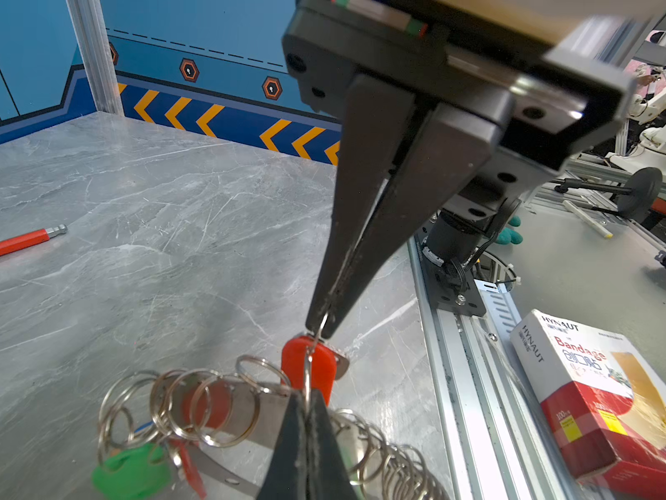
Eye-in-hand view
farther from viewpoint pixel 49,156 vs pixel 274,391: Pixel 49,156
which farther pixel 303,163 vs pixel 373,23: Pixel 303,163
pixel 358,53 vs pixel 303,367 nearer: Pixel 358,53
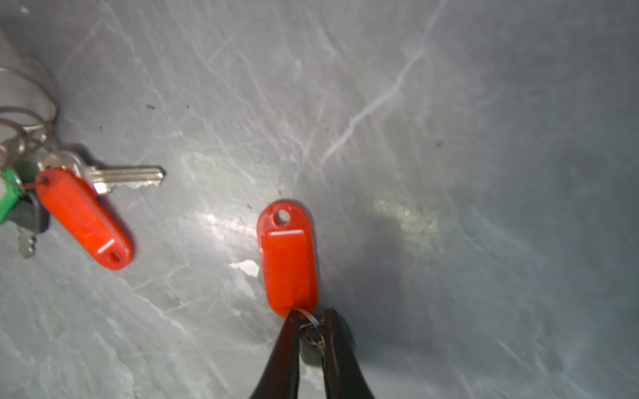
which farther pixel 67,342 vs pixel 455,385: Pixel 67,342
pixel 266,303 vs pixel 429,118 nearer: Pixel 429,118
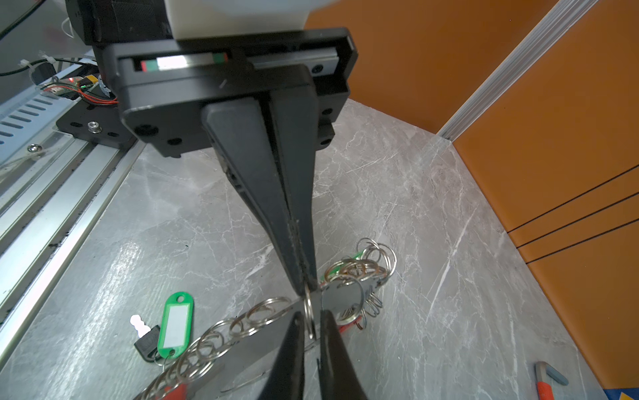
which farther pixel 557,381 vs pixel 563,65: Pixel 563,65
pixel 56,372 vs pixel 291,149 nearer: Pixel 291,149
